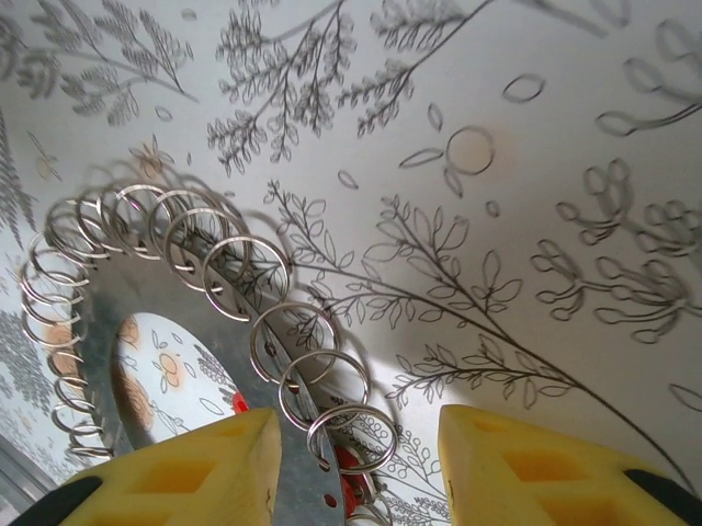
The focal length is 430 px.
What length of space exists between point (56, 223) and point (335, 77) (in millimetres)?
138

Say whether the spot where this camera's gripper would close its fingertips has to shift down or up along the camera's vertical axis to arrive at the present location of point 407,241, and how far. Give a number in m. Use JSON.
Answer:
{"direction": "up", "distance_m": 0.040}

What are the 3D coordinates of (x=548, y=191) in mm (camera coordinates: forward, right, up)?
(76, 35, 13)

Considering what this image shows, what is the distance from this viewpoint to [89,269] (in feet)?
0.533

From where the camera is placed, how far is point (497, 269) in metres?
0.085

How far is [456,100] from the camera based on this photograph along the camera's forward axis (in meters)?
0.080

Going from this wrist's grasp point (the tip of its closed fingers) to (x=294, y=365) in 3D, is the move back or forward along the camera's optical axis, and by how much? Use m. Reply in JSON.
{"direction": "forward", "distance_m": 0.026}

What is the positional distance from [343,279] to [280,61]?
0.052 m

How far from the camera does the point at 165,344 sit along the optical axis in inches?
6.03

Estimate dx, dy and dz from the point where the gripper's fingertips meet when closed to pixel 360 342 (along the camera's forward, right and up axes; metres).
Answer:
(0.015, 0.000, 0.016)

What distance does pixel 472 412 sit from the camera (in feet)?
0.274

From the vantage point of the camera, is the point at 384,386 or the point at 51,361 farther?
the point at 51,361

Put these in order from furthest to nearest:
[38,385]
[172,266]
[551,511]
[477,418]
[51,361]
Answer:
[38,385] → [51,361] → [172,266] → [477,418] → [551,511]

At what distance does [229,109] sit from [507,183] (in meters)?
0.070

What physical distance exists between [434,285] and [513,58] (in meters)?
0.046

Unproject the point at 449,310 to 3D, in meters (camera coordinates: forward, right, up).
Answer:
(0.093, 0.021, -0.010)

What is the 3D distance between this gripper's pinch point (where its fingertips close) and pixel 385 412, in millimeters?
19

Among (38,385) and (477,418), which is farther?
(38,385)

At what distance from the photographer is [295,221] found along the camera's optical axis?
10.7 cm

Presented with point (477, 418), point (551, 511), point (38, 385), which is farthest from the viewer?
point (38, 385)

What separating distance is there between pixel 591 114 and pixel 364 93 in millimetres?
43

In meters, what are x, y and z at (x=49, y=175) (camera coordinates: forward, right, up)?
(0.159, -0.114, 0.033)

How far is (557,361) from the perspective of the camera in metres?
0.085

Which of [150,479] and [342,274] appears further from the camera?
[342,274]

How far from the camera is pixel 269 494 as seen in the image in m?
0.084

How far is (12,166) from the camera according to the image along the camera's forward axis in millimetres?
171

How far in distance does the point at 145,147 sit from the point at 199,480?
9.8 centimetres
